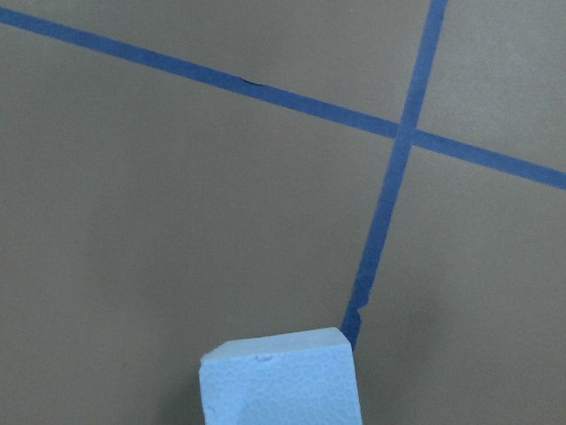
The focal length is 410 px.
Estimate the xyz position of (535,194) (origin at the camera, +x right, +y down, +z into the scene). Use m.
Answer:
(0.144, -0.010, 0.233)

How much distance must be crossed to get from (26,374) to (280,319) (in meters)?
0.14

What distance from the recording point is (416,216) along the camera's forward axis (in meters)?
0.23

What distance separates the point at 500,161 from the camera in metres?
0.23

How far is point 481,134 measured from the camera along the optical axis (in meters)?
0.24

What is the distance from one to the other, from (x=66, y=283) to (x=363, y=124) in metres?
0.19

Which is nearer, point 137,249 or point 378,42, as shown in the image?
point 137,249

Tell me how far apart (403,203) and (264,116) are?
0.315ft

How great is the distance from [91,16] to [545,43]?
283 millimetres

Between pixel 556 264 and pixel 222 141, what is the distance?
20.2cm

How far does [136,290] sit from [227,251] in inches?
2.18

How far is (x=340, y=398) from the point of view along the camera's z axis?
158 mm

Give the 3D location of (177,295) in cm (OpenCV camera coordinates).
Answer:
(-5.9, 4.7, 22.8)

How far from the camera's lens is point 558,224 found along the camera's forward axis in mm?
230

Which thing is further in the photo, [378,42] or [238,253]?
[378,42]

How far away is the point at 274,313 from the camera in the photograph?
0.23 metres

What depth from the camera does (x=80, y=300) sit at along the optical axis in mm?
229

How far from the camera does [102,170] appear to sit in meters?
0.24

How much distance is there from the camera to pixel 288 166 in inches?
9.39

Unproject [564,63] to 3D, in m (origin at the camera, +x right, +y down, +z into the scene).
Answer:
(0.172, -0.090, 0.247)
